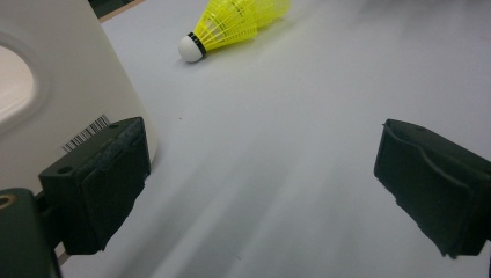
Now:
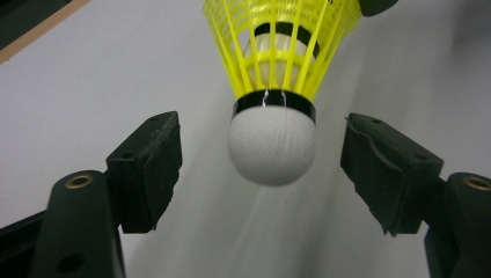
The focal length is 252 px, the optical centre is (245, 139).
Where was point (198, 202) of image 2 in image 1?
[239, 82]
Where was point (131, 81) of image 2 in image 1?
hidden
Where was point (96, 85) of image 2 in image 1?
[173, 33]
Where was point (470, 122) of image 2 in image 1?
[416, 52]
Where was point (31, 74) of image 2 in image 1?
[127, 27]
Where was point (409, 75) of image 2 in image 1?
[385, 31]
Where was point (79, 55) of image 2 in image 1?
[160, 18]
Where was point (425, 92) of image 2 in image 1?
[393, 38]
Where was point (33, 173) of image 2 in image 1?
[132, 70]
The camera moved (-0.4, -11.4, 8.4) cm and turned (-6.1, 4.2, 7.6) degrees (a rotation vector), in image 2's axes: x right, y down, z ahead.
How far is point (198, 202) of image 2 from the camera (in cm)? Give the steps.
In image 1: (239, 82)
Lens distortion: small
Corrected for the turn = (239, 82) rotated by (6.1, -4.2, -7.6) degrees = (210, 55)
Shift in y = 55 - 202 = -147 px
Pixels from centre = 55 - 139 = -84 px
Depth = (focal length · move down - pixels from centre · move ahead) / shift = (252 · (-11.4) - (-84) · 8.4) / (-147) = (-2872.8 - (-705.6)) / (-147) = -2167.2 / (-147) = 14.7 cm
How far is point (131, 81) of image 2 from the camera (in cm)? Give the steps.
In image 1: hidden, so can't triangulate
Depth ≈ 22.9 cm
